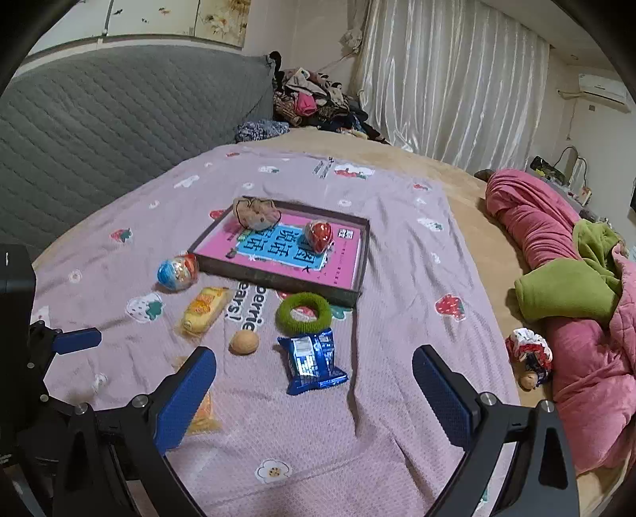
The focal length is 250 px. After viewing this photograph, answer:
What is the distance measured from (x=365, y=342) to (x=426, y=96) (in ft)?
8.590

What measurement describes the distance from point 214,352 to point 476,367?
1.206ft

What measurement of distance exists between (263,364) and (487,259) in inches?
23.32

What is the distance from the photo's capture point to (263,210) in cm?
49.5

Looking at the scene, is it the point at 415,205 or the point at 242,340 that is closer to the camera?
the point at 242,340

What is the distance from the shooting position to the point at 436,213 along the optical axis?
0.648 meters

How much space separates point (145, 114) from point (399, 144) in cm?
221.6

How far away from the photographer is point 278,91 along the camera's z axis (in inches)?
59.17

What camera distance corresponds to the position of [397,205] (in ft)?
2.073

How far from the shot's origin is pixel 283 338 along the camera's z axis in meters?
0.291

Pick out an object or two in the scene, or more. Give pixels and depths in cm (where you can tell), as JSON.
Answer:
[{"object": "grey quilted headboard", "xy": [99, 131]}, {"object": "blue cookie pack", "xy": [313, 360], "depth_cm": 26.7}, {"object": "dark tray", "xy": [278, 278], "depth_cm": 37.2}]

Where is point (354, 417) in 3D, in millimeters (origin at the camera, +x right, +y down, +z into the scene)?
(44, 157, 240)

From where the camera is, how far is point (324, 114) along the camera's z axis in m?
1.587

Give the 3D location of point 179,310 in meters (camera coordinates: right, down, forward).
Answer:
(-0.201, 0.048, 0.318)

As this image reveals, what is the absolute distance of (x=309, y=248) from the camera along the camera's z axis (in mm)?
467

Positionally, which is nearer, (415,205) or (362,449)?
(362,449)

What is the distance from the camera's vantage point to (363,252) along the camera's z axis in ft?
1.517

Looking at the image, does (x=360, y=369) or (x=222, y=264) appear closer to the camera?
(x=360, y=369)
